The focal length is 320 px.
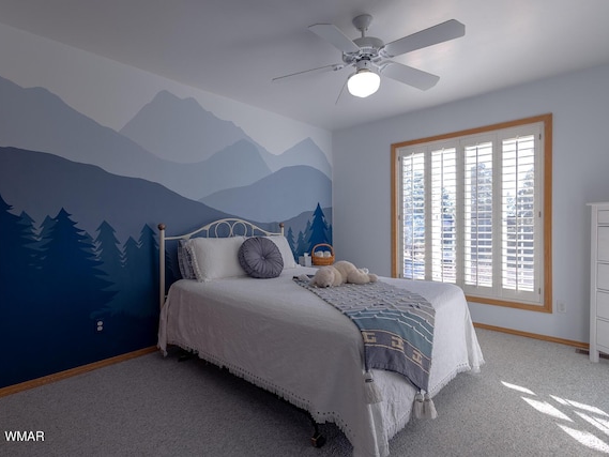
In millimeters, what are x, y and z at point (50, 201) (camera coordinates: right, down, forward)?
(-1937, -204, 2432)

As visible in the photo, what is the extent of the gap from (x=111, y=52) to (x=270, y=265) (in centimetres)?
222

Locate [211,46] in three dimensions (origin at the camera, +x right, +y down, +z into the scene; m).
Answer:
(-0.73, -1.42, 2.50)

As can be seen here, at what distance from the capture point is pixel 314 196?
4600 millimetres

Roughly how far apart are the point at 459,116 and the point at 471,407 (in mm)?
2988

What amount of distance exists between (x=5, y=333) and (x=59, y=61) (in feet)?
6.73

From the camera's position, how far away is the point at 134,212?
287cm

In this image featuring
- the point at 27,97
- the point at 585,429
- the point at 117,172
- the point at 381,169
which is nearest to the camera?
the point at 585,429

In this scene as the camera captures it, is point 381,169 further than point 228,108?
Yes

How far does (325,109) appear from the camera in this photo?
3.89 m

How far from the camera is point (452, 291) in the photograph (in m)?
2.36

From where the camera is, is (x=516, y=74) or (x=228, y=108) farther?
(x=228, y=108)

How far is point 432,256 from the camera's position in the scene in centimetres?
390

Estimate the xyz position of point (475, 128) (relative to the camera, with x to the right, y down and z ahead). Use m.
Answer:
(1.88, -1.09, 3.55)

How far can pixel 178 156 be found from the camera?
10.4 feet

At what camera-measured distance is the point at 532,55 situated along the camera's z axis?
267 centimetres

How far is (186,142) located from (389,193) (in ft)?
8.42

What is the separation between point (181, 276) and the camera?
317 centimetres

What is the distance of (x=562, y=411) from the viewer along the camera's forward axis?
1986 millimetres

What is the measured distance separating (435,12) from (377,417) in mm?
2392

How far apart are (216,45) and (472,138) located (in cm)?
281

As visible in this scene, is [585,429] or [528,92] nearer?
[585,429]

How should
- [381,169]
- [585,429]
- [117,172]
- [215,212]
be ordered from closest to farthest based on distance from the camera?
[585,429] → [117,172] → [215,212] → [381,169]
